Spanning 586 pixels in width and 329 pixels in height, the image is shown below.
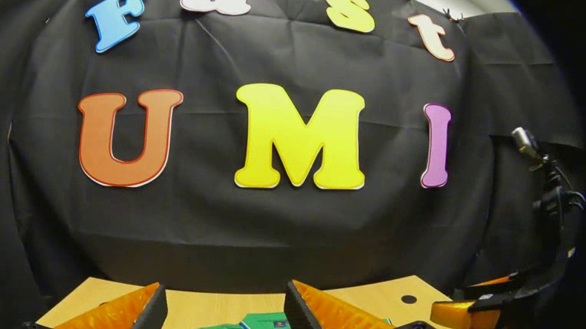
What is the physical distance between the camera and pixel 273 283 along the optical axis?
22.3cm

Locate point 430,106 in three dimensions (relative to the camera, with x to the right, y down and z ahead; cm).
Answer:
(19.1, -9.0, 28.8)

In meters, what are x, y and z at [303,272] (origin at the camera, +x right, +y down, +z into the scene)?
(0.016, 0.125, 0.231)

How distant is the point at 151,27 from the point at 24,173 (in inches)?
9.34

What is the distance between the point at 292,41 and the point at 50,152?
0.296 metres

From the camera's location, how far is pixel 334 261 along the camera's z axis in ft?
0.790

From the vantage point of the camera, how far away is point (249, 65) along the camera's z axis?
23.0cm

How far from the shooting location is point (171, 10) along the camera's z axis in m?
0.215

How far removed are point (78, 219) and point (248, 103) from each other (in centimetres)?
21.8

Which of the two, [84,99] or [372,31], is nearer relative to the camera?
[84,99]

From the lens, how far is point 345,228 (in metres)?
0.243

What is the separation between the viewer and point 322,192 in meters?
0.236

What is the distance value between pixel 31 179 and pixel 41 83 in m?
0.127

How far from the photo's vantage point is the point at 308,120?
237 mm

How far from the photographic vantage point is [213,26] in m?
0.227

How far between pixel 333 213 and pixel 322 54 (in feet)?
0.650

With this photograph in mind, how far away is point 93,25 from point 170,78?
0.546 ft

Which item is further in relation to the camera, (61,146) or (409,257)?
(409,257)

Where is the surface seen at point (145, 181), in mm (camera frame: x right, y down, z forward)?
(-133, 16, 194)

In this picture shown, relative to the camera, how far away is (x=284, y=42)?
0.247 metres

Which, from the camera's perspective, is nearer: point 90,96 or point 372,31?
point 90,96
